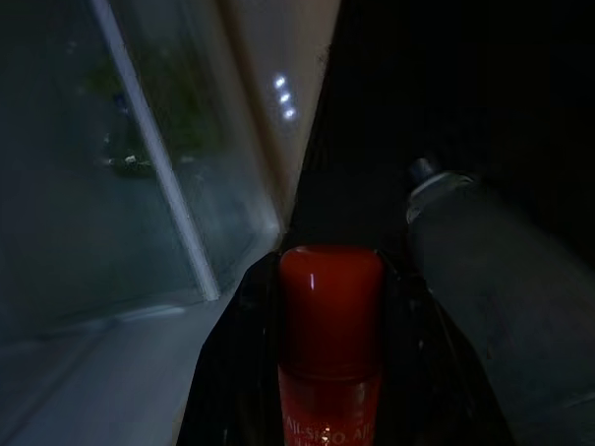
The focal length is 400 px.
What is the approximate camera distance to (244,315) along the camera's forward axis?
0.074 meters

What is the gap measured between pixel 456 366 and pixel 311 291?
0.105 feet

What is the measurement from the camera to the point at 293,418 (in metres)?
0.092

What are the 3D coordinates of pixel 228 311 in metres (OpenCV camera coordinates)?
(-0.013, 0.017, 0.078)

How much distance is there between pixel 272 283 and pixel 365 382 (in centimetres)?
2.9

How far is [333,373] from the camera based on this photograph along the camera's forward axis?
85 mm

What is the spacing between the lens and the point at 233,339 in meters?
0.070

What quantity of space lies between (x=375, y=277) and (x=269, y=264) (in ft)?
0.077

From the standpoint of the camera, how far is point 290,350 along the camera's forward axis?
0.089m

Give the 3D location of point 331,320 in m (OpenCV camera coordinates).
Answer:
(0.007, 0.021, 0.085)

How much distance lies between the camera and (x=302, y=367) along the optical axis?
8.8cm

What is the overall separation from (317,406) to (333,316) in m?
0.021

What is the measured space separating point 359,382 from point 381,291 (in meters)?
0.020

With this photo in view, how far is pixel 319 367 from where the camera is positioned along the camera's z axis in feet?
0.281

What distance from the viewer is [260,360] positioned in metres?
0.066

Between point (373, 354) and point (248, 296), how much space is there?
1.21 inches

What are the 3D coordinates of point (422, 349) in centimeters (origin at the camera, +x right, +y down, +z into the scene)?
(2.2, 2.2, 6.9)

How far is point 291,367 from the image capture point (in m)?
0.089
